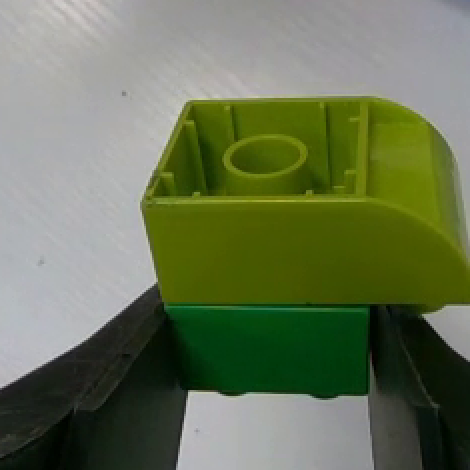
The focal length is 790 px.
Find the true width of the lime curved brick at (x=351, y=221).
About 4.8 cm.
Give the 3D distance separating the bottom green brick at (x=293, y=351) and the lime curved brick at (x=351, y=221).
About 3.0 cm.
